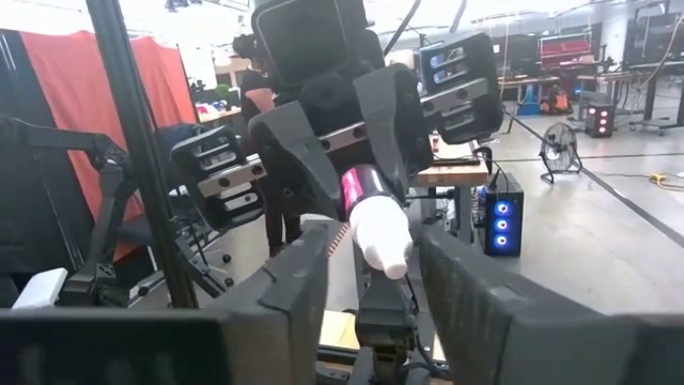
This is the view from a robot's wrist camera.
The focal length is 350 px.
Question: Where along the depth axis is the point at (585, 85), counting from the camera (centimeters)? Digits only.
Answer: 538.7

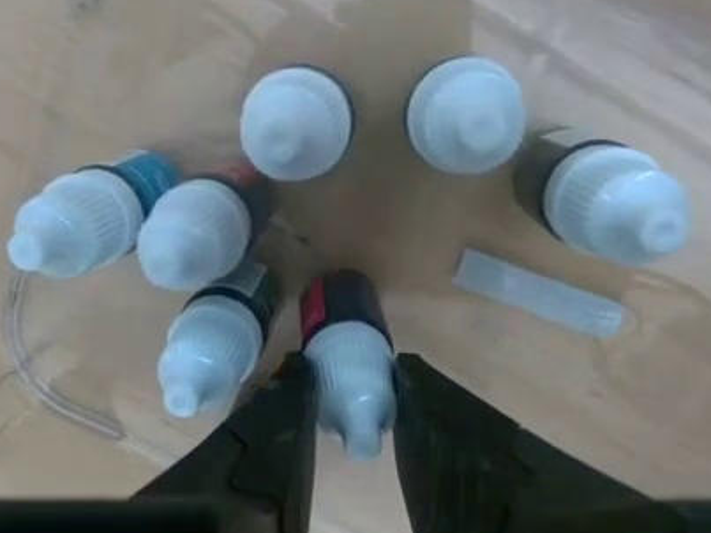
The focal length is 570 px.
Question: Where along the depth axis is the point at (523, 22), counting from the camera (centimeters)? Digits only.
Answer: 12.0

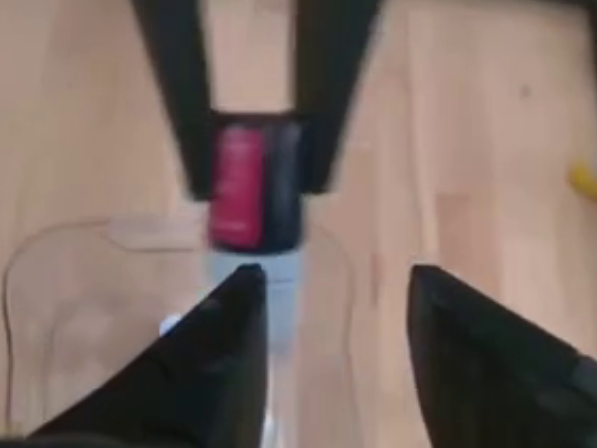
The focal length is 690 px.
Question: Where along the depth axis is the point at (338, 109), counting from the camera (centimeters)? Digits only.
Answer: 12.7

